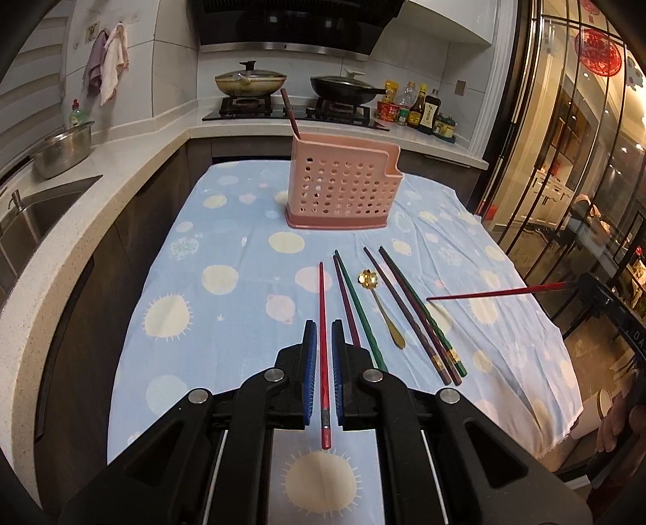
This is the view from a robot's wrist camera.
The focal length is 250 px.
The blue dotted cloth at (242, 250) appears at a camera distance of 34.2 cm.
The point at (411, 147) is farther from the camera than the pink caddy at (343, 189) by 50.4 cm.
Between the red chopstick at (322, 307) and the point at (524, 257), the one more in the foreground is the red chopstick at (322, 307).
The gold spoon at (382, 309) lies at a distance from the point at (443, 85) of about 159.7 cm.
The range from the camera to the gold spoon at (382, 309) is 30.3 cm.
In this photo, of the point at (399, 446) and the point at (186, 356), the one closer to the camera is the point at (399, 446).
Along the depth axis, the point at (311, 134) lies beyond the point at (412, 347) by 8.7 cm.
